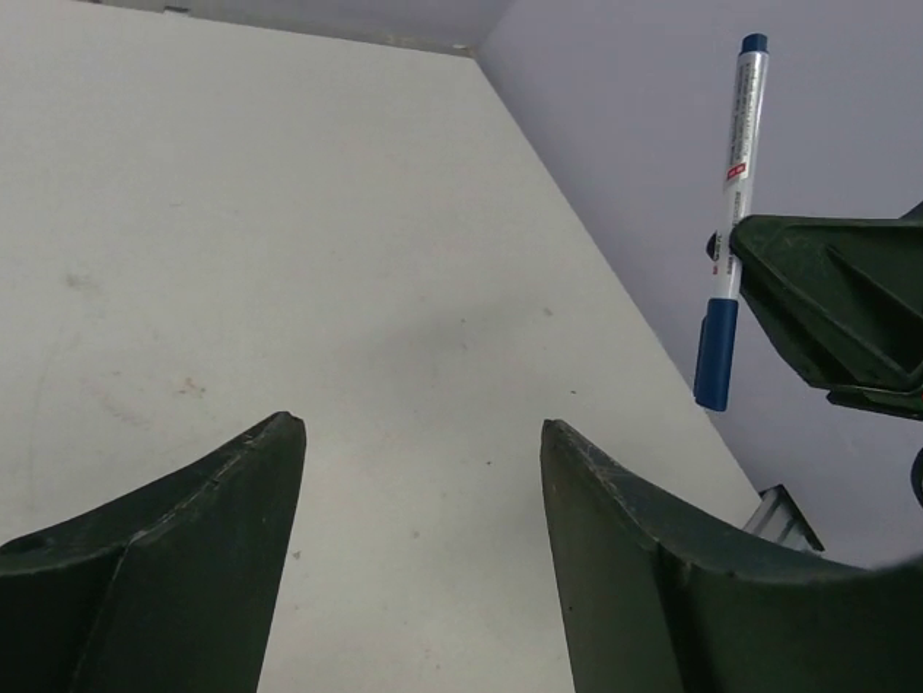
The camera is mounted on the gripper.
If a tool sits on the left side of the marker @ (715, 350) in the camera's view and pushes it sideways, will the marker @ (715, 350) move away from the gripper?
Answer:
yes
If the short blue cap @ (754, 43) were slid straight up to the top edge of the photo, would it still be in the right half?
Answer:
yes
